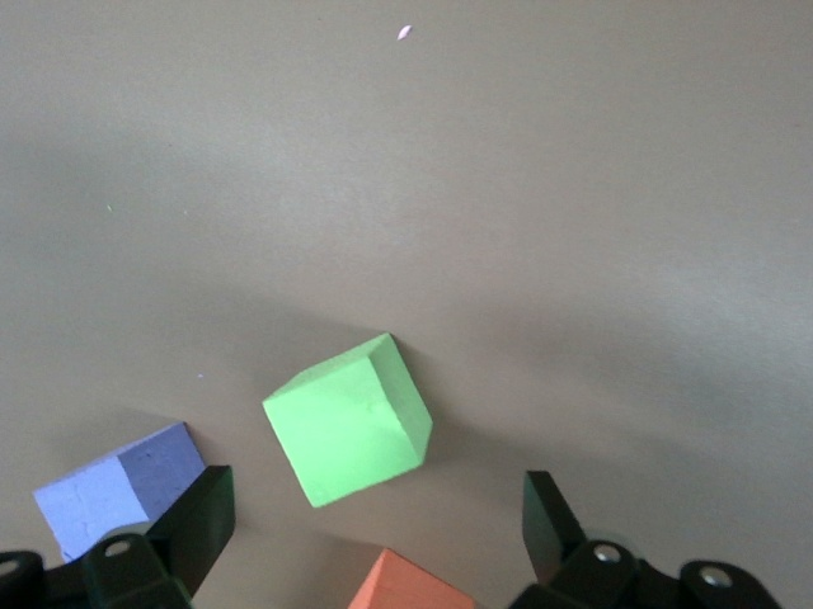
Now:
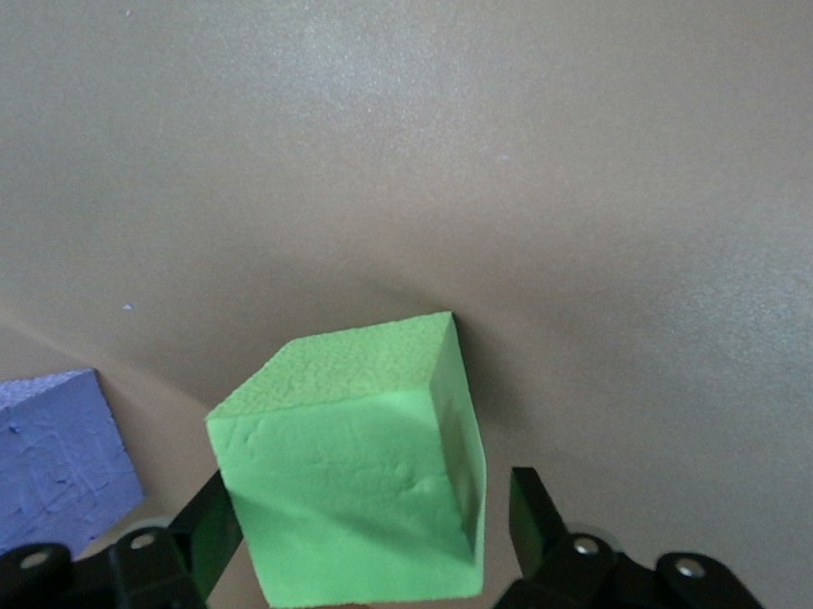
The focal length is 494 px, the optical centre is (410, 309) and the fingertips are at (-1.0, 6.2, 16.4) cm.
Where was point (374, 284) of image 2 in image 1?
[344, 327]
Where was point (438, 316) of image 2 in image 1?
[381, 336]
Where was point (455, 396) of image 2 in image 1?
[389, 365]
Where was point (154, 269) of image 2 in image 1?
[213, 349]
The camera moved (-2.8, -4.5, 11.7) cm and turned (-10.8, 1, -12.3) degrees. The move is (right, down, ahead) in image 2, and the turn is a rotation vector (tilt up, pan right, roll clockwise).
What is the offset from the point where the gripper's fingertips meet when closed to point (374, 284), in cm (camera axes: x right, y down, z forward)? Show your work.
Match in image 1: (344, 327)
Lens distortion: small
Corrected for the turn = (344, 327) rotated by (10.8, -1, 12.3) degrees = (342, 218)
Disparity in y = 218 - 284 = -66 px
Pixels from centre = 218 - 309 = -91 px
Depth = (focal length * move down - pixels from centre * move ahead) / disparity = (494 * (-4.5) - (-91) * 11.7) / (-66) = (-2223 - (-1064.7)) / (-66) = -1158.3 / (-66) = 17.6 cm
Right of the camera = (x - centre x) * depth / focal length = (374 - 410) * 17.6 / 494 = -1.3 cm
Down from the camera = (y - centre y) * depth / focal length = (284 - 309) * 17.6 / 494 = -0.9 cm
Offset = (right, down, depth) - fingertips = (-1.3, -0.9, 17.6) - (-1.0, 6.2, 16.4) = (-0.3, -7.1, 1.2) cm
Is that point where the fingertips would close? no
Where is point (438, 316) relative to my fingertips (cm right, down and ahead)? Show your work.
Match in image 1: (381, 336)
Lens distortion: small
Corrected for the turn = (381, 336) rotated by (10.8, -1, 12.3) degrees = (377, 235)
Disparity in y = 235 - 316 = -81 px
Pixels from centre = 235 - 309 = -74 px
Depth = (focal length * move down - pixels from centre * move ahead) / disparity = (494 * (-4.5) - (-74) * 11.7) / (-81) = (-2223 - (-865.8)) / (-81) = -1357.2 / (-81) = 16.8 cm
Right of the camera = (x - centre x) * depth / focal length = (438 - 410) * 16.8 / 494 = 1.0 cm
Down from the camera = (y - centre y) * depth / focal length = (316 - 309) * 16.8 / 494 = 0.2 cm
Offset = (right, down, depth) - fingertips = (1.0, 0.2, 16.8) - (-1.0, 6.2, 16.4) = (2.0, -6.0, 0.4) cm
Is that point where the fingertips would close? no
